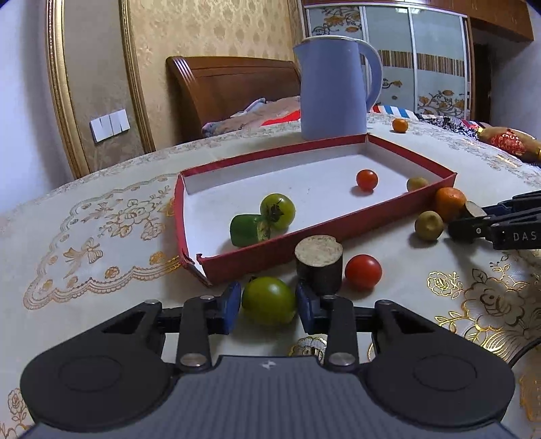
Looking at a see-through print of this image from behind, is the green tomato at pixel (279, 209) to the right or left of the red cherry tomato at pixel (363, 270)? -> Right.
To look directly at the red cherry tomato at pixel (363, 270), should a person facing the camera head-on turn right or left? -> Left.
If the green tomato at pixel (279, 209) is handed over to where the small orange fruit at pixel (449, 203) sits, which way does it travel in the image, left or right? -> Right.
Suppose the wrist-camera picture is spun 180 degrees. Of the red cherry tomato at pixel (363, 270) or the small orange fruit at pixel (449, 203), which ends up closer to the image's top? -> The red cherry tomato.
